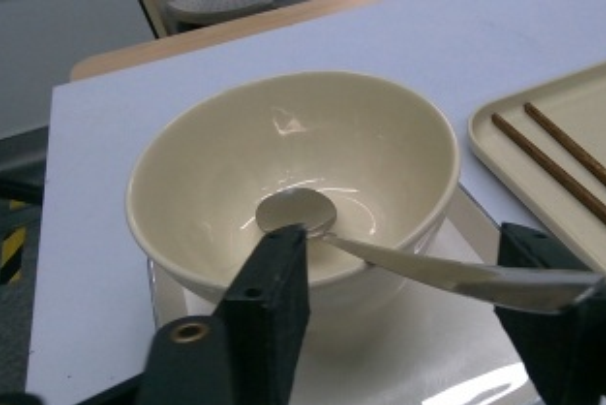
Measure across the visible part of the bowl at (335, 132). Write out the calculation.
Physical size ≈ 11.7 cm
Edges: (129, 217), (454, 139)
Apparent size = √((454 − 129)² + (217 − 139)²) = 334 px
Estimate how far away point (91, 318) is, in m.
0.195
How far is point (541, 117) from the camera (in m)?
0.258
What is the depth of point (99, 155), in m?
0.276
